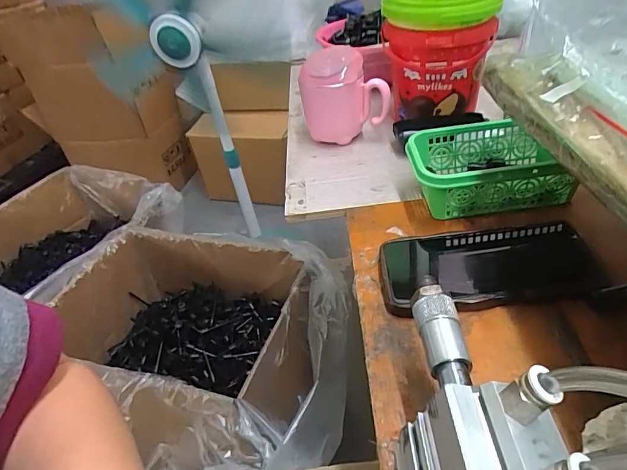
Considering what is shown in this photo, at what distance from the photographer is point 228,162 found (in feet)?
4.026

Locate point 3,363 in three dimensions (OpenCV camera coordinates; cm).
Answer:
(-15.3, 6.4, 21.9)

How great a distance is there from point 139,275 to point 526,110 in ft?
2.828

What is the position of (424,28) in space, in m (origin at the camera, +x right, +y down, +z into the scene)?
(0.119, -0.221, 0.438)

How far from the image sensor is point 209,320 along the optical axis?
85.0cm

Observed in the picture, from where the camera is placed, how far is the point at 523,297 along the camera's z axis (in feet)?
0.966

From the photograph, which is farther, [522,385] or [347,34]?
[347,34]

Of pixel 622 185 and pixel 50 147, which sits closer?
pixel 622 185

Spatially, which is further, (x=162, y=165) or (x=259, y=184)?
(x=162, y=165)

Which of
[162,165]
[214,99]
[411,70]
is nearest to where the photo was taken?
[411,70]

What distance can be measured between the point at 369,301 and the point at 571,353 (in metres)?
0.145

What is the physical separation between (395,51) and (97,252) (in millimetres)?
703

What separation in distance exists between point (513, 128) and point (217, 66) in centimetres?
137.5

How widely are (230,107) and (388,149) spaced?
132.3 centimetres

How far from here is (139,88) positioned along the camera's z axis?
1.628m

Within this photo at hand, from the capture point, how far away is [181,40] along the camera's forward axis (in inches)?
35.21

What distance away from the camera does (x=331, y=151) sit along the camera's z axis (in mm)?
521

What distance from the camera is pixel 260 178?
5.162 feet

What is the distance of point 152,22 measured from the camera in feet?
2.954

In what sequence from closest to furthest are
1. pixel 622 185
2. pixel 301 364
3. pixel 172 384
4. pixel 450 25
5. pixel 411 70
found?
pixel 622 185
pixel 450 25
pixel 411 70
pixel 172 384
pixel 301 364

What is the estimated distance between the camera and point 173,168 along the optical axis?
1.846 m

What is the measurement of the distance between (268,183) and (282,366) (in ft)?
3.305

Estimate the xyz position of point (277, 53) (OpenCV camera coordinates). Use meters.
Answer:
(-0.134, -0.685, 1.585)
